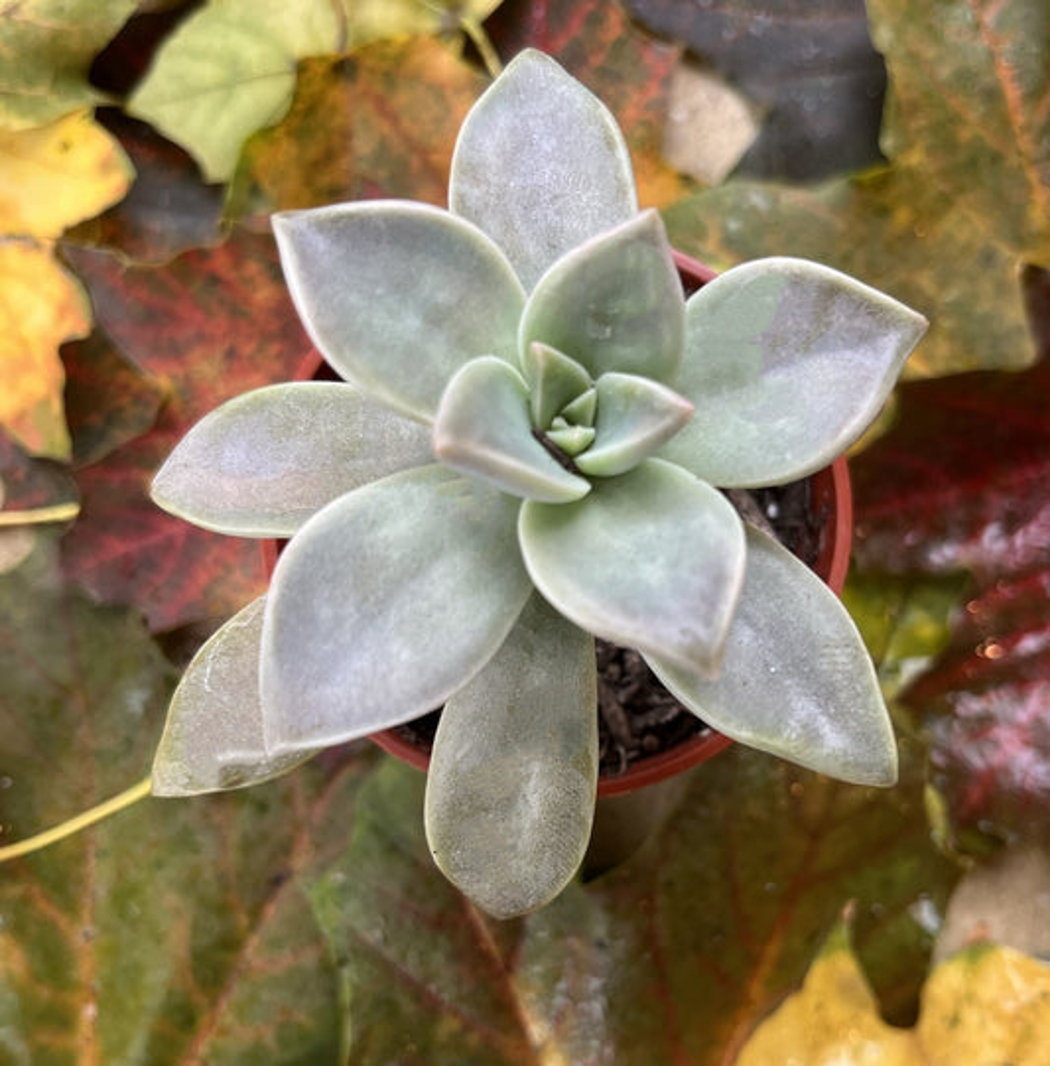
The estimated width of the terracotta pot at x=710, y=741 is 76 millimeters.
Edge to edge, the thick fleshy leaf at x=517, y=769 spans 20 millimeters.
The range from the camera to the thick fleshy leaf at x=517, y=769 is 203 millimeters.
From the image, the width of the rosette of leaves is estimated at 81 millimeters.
Of the pair the terracotta pot at x=710, y=741 and the rosette of leaves, the one farther out is the terracotta pot.
